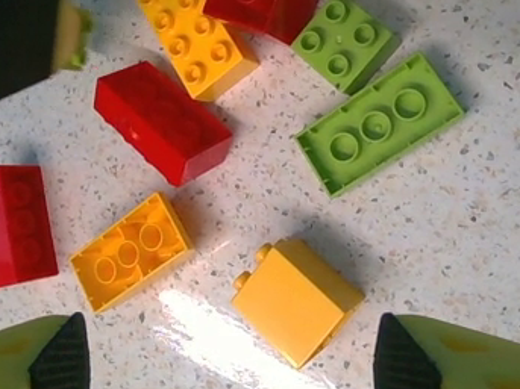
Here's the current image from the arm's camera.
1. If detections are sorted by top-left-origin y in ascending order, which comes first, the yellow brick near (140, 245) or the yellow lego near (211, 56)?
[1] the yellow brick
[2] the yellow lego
[2] the yellow lego
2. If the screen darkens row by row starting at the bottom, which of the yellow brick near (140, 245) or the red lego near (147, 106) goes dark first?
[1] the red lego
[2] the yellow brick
[2] the yellow brick
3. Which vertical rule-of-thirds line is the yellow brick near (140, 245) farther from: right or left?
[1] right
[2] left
[1] right
